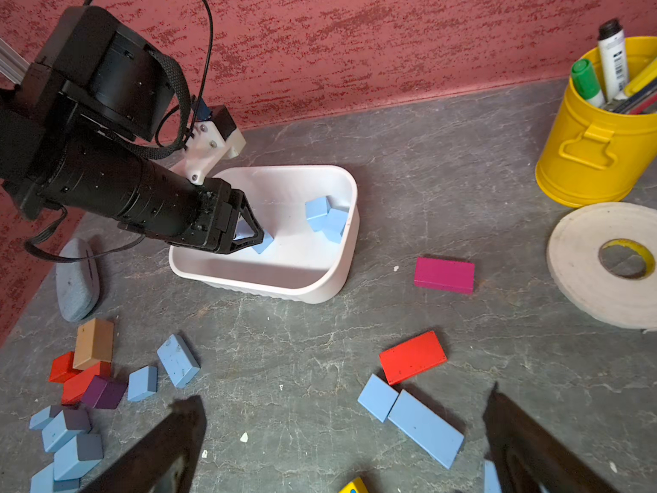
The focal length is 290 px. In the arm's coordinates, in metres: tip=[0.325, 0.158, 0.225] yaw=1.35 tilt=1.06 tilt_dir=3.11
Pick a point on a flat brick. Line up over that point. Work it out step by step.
Flat brick: pixel (424, 428)
Where the gripper would land: (411, 435)
Gap right in the picture ≈ 0.011 m
Gap up in the picture ≈ 0.006 m
Picture right, in the arm's axes = (cos(yaw), sin(yaw)) = (cos(1.35), sin(1.35)) = (0.219, 0.976)
Picture up, in the arm's axes = (-sin(yaw), cos(yaw)) = (-0.976, 0.219)
Move = gap right × picture right + gap up × picture up = 0.011 × (0.219, 0.976) + 0.006 × (-0.976, 0.219) = (-0.003, 0.012) m
Goal = tip + move = (0.325, 0.158) + (-0.003, 0.012) = (0.322, 0.170) m
Distance to move = √((-0.003)² + 0.012²) = 0.012 m
Lined up already (within 0.02 m)? 0.012 < 0.02, so yes
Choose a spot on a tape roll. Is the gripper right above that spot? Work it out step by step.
Tape roll: pixel (633, 265)
Where the gripper would land: (411, 435)
Gap right in the picture ≈ 0.224 m
Gap up in the picture ≈ 0.131 m
Picture right, in the arm's axes = (cos(yaw), sin(yaw)) = (cos(1.35), sin(1.35)) = (0.219, 0.976)
Picture up, in the arm's axes = (-sin(yaw), cos(yaw)) = (-0.976, 0.219)
Move = gap right × picture right + gap up × picture up = 0.224 × (0.219, 0.976) + 0.131 × (-0.976, 0.219) = (-0.079, 0.247) m
Goal = tip + move = (0.325, 0.158) + (-0.079, 0.247) = (0.246, 0.405) m
Distance to move = √((-0.079)² + 0.247²) = 0.259 m
Lined up (within 0.02 m)? 0.259 ≥ 0.02, so no
